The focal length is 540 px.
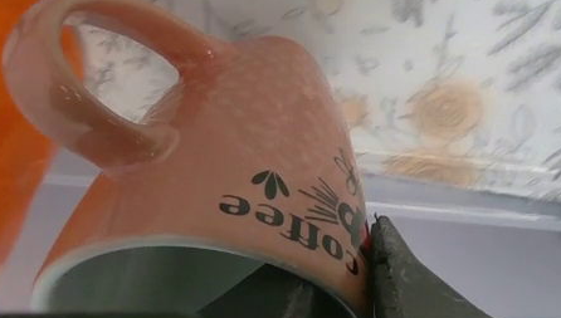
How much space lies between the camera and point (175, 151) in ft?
0.368

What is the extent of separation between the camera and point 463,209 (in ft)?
0.773

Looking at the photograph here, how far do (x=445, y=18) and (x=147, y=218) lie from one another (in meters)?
0.118

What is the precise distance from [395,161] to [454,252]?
3.10 inches

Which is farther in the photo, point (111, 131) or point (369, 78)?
point (369, 78)

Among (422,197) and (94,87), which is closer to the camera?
(94,87)

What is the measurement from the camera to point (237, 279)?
5.61 inches

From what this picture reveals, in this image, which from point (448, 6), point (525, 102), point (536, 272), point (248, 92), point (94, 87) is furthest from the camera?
point (536, 272)

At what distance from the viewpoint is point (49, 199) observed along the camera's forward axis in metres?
0.273

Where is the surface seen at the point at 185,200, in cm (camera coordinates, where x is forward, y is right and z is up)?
(10.2, -1.7, -0.8)

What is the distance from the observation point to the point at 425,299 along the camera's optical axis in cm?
8.5

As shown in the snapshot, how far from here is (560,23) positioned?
0.537 ft

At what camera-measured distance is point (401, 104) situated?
0.201 meters

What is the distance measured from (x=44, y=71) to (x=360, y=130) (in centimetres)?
13.6

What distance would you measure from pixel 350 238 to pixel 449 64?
0.097 meters

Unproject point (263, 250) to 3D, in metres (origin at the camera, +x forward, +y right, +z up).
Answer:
(0.097, -0.003, -0.016)

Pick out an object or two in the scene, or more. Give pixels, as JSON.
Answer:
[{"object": "looped handle", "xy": [92, 92]}]

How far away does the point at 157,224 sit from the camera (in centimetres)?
9.8
